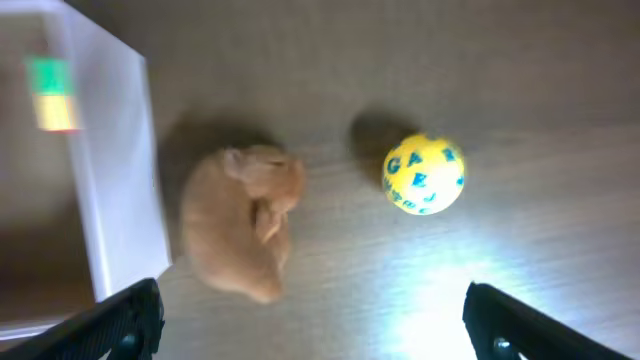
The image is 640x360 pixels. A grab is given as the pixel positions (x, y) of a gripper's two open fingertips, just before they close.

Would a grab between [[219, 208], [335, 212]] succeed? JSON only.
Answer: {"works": false, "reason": "finger_hits_object"}

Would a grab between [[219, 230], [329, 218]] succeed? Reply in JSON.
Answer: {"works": false, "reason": "finger_hits_object"}

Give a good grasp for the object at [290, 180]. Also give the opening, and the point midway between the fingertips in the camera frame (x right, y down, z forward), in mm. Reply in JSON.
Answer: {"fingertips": [[175, 201], [294, 223]], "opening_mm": 90, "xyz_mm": [-61, 26, 245]}

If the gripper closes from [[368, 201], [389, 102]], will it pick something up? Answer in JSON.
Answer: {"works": false, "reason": "slips"}

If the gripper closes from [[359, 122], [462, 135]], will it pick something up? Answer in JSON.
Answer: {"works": false, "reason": "slips"}

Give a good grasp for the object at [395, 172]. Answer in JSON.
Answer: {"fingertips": [[410, 224], [424, 124]]}

